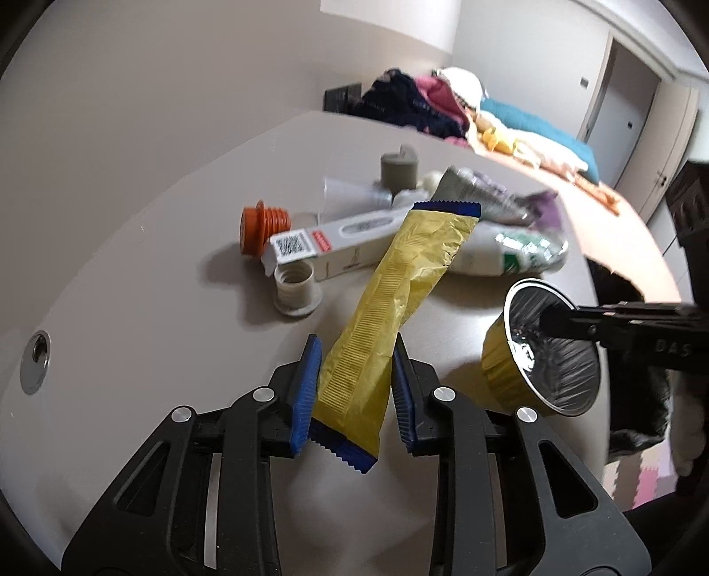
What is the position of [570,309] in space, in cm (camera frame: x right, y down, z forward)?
(12.6, 1.7, 12.3)

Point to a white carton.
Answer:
(337, 239)

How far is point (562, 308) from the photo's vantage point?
0.426 ft

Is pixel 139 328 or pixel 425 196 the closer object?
pixel 139 328

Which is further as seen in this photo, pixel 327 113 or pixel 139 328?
pixel 327 113

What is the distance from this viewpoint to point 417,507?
10.1cm

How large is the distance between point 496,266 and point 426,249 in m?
0.082

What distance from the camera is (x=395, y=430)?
0.428 feet

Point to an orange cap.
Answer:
(257, 226)

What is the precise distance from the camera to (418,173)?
31.7cm

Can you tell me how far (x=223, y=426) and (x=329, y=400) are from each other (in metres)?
0.040

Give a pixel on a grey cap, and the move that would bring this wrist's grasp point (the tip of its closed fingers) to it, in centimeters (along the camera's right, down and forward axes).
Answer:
(295,284), offset (-3.5, -3.3, 2.6)

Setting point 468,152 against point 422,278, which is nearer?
point 422,278

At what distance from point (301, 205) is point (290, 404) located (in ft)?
0.684

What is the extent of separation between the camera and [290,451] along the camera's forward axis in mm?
62

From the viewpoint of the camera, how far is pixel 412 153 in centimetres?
21.8

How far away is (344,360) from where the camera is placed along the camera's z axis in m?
0.100

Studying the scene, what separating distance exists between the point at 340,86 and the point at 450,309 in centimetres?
57.6

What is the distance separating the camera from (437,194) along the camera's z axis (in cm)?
19.6

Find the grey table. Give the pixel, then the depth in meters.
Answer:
(133,275), 0.175 meters

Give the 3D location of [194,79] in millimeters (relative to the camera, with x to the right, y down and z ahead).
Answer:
(-186, -233, 207)
